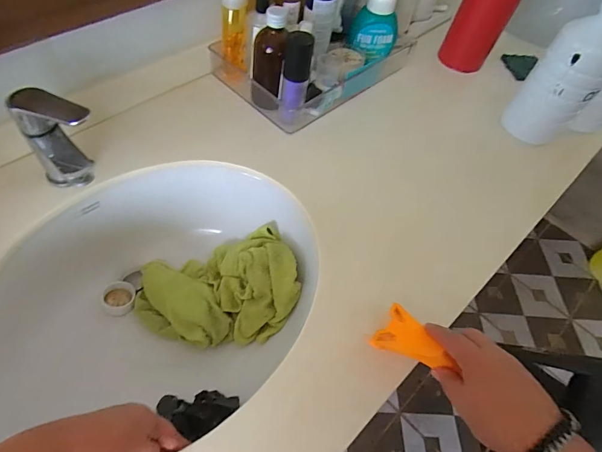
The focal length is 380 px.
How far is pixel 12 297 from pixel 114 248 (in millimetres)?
148

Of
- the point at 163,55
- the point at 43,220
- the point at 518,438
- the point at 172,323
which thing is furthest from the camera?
the point at 163,55

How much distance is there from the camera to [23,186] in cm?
47.6

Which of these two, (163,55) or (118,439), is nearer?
(118,439)

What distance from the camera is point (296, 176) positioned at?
0.636 metres

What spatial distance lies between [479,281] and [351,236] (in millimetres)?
180

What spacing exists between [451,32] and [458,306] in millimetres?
511

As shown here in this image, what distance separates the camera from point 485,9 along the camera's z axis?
0.652 metres

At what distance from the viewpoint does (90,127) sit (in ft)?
1.709

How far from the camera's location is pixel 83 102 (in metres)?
0.512

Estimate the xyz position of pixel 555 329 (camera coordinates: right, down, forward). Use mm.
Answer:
(855, 351, 1342)

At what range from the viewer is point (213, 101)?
63.0cm

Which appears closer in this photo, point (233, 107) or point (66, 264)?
point (66, 264)

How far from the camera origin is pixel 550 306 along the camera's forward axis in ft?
4.492

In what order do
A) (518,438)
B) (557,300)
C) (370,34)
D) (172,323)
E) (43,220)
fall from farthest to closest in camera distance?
1. (557,300)
2. (370,34)
3. (172,323)
4. (43,220)
5. (518,438)

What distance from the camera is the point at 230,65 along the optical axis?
596mm

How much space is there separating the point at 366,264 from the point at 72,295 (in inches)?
16.36

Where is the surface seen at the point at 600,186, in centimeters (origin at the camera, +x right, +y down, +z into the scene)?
(98.9, -13.1, 132.7)

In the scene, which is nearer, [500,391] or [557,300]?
[500,391]

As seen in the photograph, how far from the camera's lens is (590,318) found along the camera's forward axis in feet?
4.490

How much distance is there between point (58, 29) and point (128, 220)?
26.0cm

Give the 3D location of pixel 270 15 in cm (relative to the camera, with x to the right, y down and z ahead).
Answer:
(-4.2, -28.0, 50.0)

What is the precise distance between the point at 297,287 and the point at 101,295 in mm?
296
